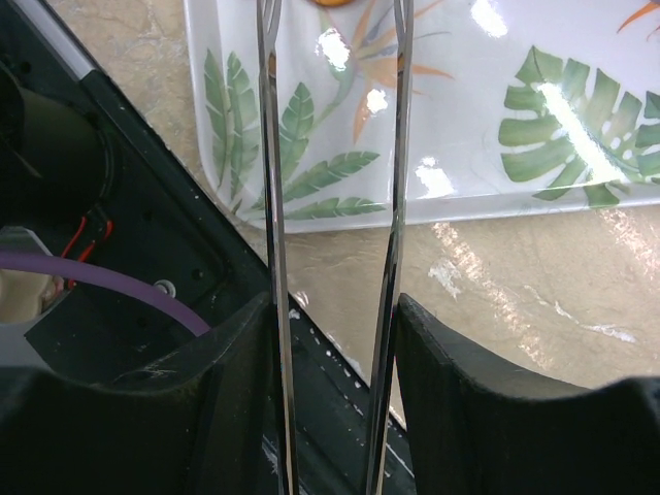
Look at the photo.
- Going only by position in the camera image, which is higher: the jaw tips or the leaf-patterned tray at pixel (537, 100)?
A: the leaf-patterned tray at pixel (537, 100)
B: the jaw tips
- A
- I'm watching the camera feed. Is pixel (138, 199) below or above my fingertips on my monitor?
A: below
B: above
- B
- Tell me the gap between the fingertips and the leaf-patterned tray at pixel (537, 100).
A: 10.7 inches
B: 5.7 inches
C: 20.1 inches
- B
